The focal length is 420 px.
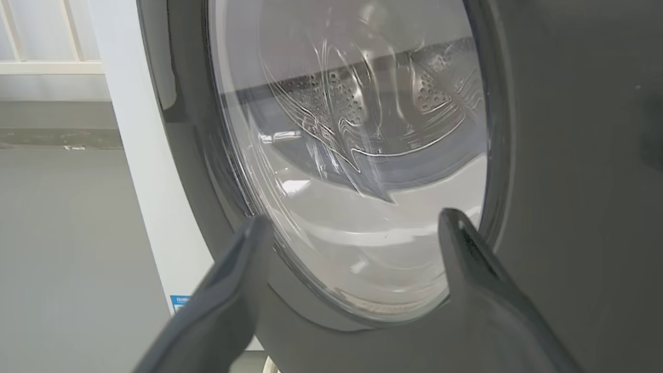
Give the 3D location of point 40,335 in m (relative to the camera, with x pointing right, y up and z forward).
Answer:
(-0.445, -0.227, 0.693)

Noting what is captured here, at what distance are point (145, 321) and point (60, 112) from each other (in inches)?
34.65

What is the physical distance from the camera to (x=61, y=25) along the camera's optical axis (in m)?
1.165

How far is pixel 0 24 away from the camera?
1160mm

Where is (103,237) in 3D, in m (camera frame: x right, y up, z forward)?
(-0.459, -0.101, 0.899)

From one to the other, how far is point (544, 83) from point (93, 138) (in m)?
1.333

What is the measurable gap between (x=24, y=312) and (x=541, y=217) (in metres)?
0.855

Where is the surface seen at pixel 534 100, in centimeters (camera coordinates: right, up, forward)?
(5.3, 2.2, 10.4)

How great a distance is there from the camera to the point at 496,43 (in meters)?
0.108

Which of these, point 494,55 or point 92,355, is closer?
point 494,55

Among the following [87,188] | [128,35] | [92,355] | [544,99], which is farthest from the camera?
[87,188]

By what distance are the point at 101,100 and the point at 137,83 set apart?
1004mm

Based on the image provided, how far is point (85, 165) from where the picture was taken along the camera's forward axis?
1.163 m

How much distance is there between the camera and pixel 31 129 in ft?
3.964

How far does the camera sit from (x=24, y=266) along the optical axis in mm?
824

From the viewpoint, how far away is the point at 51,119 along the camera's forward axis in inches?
49.01

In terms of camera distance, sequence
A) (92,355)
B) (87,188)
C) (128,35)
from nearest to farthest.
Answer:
(128,35), (92,355), (87,188)

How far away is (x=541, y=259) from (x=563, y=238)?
1.2 centimetres

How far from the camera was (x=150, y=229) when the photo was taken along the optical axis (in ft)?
1.739

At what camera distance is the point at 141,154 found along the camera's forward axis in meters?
0.478

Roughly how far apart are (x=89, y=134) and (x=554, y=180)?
4.348ft

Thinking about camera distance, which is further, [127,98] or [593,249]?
[127,98]

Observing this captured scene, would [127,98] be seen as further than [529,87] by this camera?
Yes
